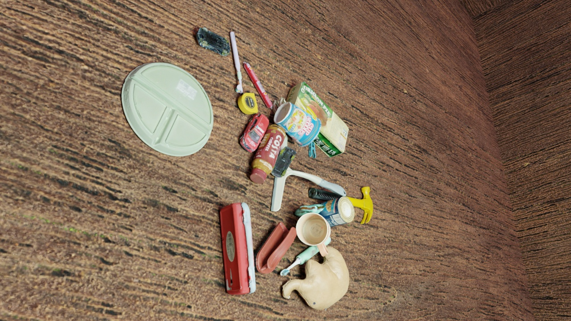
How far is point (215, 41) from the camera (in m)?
1.065
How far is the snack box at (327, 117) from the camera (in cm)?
128.8
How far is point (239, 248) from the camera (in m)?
0.887
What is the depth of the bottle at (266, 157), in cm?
108.7
